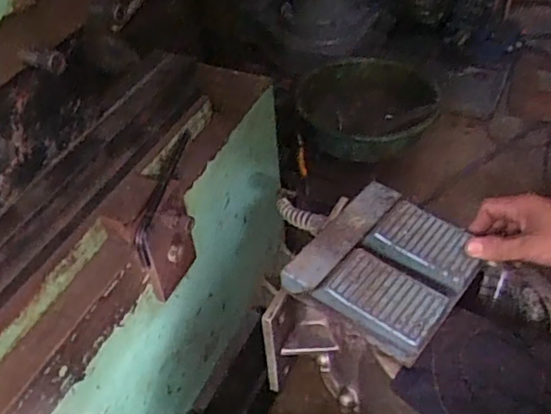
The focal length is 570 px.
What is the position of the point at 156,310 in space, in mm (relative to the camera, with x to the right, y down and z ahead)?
(-144, 125, 686)

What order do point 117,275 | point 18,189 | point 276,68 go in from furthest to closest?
1. point 276,68
2. point 117,275
3. point 18,189

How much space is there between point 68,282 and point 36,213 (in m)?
0.078

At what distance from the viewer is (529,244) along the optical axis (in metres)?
0.533

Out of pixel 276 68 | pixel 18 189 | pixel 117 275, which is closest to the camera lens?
pixel 18 189

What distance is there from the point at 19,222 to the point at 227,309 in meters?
0.410

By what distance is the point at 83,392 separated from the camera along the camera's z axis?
586 mm

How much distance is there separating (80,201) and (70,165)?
3.9 cm

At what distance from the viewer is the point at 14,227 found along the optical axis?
515 millimetres

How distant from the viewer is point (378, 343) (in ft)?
1.747

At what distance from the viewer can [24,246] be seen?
1.719 feet

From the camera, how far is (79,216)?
57.8 centimetres

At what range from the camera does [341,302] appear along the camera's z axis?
0.541 meters

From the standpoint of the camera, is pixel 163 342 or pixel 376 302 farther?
pixel 163 342

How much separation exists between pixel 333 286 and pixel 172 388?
0.357m

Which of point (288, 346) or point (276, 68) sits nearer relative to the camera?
point (288, 346)

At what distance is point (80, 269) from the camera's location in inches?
22.80

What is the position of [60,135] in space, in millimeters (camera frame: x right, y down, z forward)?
(-208, -70, 552)

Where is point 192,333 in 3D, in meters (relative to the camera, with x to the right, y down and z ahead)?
(-0.118, 0.179, 0.806)

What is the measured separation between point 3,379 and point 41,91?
0.261 meters

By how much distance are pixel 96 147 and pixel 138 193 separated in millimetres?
68

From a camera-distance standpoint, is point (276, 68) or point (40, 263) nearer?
point (40, 263)

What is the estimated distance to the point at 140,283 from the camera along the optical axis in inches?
25.09
